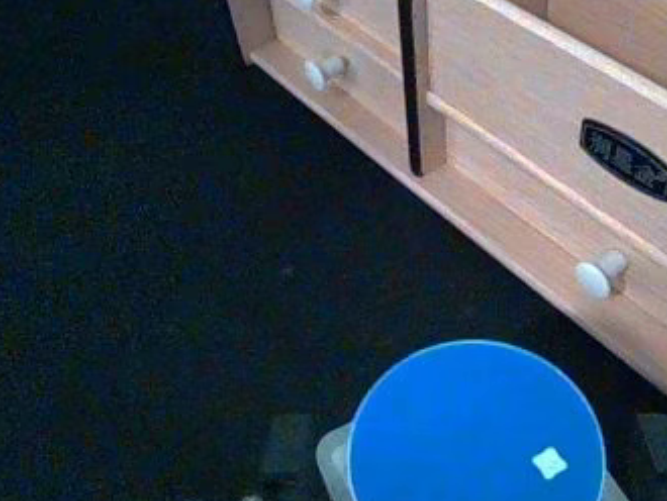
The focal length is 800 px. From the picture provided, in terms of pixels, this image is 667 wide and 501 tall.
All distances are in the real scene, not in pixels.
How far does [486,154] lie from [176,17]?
193mm

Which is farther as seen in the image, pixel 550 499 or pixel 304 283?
pixel 304 283

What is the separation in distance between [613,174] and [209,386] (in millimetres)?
137

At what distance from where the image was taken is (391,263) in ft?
0.898

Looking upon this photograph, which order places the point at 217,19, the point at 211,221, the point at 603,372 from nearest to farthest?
the point at 603,372
the point at 211,221
the point at 217,19

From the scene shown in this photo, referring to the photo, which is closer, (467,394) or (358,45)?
(467,394)

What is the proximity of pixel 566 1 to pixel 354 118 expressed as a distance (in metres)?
0.094

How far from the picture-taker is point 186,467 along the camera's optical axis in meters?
0.238

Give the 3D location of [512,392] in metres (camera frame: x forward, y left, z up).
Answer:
(0.173, -0.039, -0.031)

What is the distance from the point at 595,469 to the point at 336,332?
0.114 meters

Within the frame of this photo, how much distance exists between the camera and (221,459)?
9.35 inches

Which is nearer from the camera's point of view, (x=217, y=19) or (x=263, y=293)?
(x=263, y=293)

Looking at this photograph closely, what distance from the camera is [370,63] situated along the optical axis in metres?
0.286

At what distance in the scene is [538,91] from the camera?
0.692 ft

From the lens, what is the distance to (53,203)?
31.3cm

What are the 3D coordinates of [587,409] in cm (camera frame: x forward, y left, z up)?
(16.8, -5.4, -3.4)

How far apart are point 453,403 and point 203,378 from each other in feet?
0.343

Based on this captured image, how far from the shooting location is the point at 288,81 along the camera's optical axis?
0.331 metres

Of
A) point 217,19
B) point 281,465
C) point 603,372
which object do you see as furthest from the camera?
point 217,19

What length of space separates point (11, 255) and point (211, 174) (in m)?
0.075

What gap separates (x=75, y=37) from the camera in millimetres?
381

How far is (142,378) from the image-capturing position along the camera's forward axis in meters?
0.259

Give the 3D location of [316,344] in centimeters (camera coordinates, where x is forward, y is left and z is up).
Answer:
(25.8, 0.5, -2.9)
